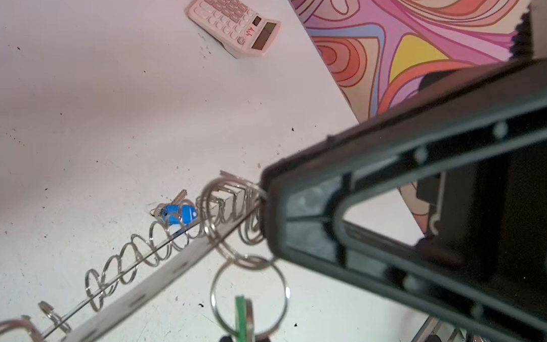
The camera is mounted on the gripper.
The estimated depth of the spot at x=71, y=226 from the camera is 31.7 centimeters.
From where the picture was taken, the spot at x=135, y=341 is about 31.3 centimeters away.
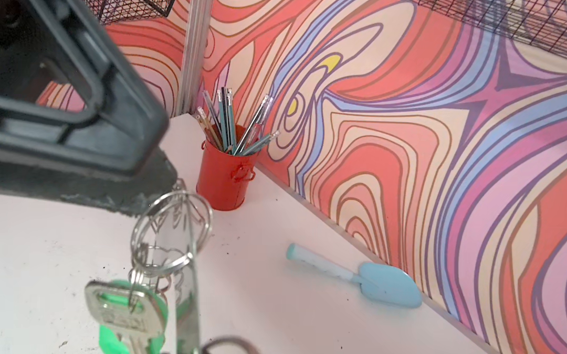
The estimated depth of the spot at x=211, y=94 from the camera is 82.6 centimeters.
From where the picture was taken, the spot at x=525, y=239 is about 57.6 centimeters away.
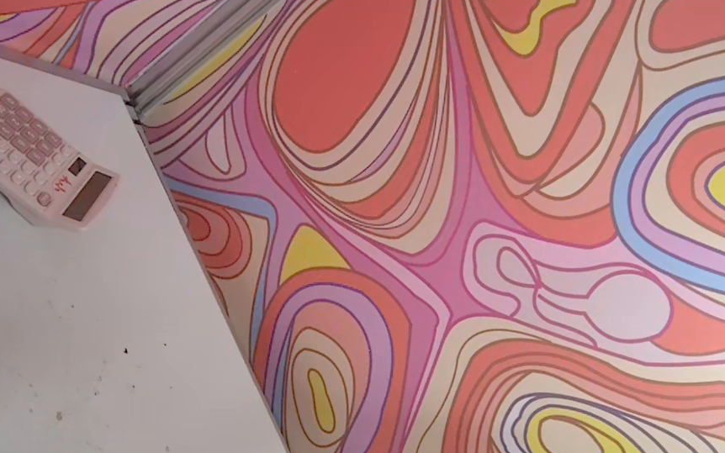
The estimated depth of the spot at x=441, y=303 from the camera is 76.8 centimeters.
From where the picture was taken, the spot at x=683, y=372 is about 67.4 centimeters away.
